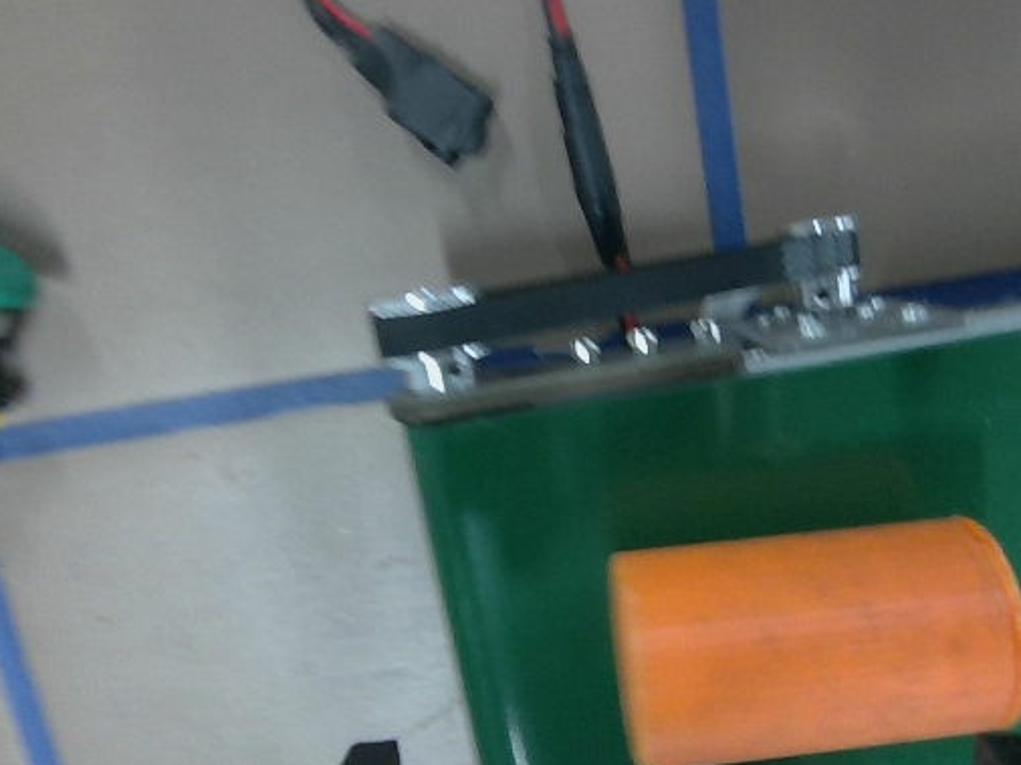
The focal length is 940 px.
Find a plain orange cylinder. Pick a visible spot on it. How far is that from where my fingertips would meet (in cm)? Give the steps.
Where the fingertips would meet: pixel (679, 759), depth ≈ 16.0 cm
Plain orange cylinder: pixel (864, 636), depth ≈ 19.8 cm
Ahead = object depth - fingertip depth = 19.8 - 16.0 = 3.8 cm
Right of the fingertips ≈ 4.2 cm
Down from the fingertips ≈ -1.2 cm
Distance = sqrt(ahead^2 + right^2 + down^2) = sqrt(3.8^2 + 4.2^2 + (-1.2)^2) = 5.8 cm
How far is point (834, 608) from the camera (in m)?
0.20
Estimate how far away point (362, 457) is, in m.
0.28
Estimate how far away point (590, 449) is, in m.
0.21
